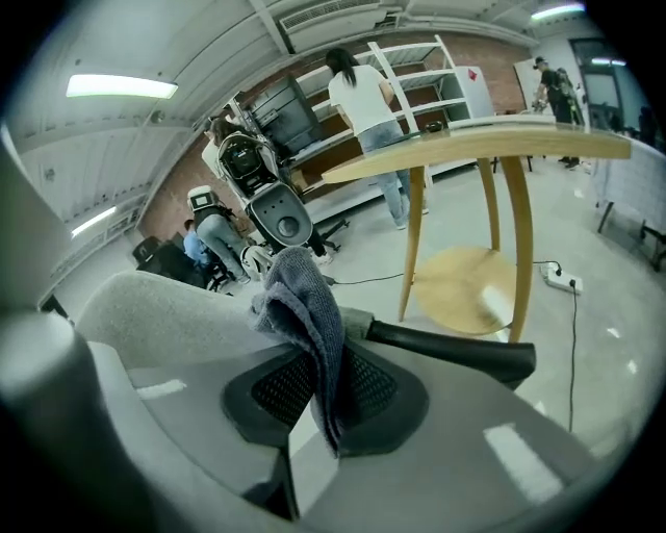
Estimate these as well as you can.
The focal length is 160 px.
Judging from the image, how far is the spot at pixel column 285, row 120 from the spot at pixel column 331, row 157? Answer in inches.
43.2
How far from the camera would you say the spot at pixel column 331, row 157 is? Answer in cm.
203.8
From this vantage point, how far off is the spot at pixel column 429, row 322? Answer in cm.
64.7
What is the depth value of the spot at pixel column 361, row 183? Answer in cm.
225.2
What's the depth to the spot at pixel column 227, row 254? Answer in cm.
170.4
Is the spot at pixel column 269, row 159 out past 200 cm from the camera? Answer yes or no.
no
